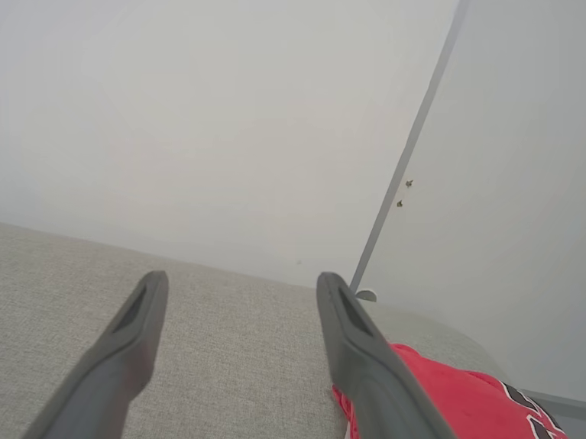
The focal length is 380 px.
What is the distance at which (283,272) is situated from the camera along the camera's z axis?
0.666m

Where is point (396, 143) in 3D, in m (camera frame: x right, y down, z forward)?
(0.156, -0.118, 0.605)

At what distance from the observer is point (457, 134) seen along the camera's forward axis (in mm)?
705

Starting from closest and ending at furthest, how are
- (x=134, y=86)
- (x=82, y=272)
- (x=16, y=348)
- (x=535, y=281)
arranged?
(x=16, y=348), (x=82, y=272), (x=134, y=86), (x=535, y=281)

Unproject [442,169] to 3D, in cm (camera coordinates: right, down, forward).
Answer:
(26.9, -9.2, 72.8)

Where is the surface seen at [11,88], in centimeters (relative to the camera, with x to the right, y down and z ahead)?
(-41.1, -19.3, 48.9)

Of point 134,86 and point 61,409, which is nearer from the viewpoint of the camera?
point 61,409

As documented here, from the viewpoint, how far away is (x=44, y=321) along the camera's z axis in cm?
28.0

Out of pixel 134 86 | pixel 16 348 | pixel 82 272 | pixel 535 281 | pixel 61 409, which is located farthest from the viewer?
pixel 535 281

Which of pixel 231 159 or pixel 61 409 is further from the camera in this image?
pixel 231 159

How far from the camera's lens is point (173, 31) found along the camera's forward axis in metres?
0.497

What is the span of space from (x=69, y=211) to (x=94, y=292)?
1.018 ft

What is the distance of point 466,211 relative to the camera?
2.506 feet

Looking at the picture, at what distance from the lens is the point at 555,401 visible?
37.11 inches

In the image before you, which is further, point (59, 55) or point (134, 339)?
point (59, 55)

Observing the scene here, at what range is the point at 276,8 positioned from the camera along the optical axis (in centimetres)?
50.7

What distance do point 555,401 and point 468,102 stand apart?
0.738m

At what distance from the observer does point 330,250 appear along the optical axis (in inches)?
25.94

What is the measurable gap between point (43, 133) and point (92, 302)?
35.0 centimetres

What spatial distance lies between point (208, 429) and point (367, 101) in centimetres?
48.4

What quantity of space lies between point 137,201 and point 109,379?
56.1cm

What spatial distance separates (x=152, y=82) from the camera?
518 mm

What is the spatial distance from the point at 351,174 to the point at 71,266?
42.5 cm
